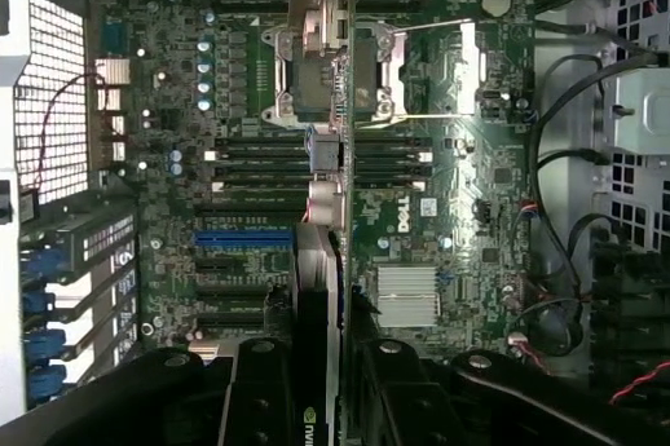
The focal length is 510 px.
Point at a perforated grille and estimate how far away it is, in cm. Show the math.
Pixel: (57, 43)
Endpoints: (48, 1), (52, 199)
Span in pixels = sqrt((52 - 48)^2 + (199 - 1)^2) = 198 px
True span: about 10.8 cm
Distance from the camera = focal length * true span / span in pixels = 510 * 10.8 / 198 = 27.8 cm
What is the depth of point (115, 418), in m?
0.083
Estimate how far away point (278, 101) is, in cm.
36.0
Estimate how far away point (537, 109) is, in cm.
36.3
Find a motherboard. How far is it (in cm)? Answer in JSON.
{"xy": [221, 98], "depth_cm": 36.3}
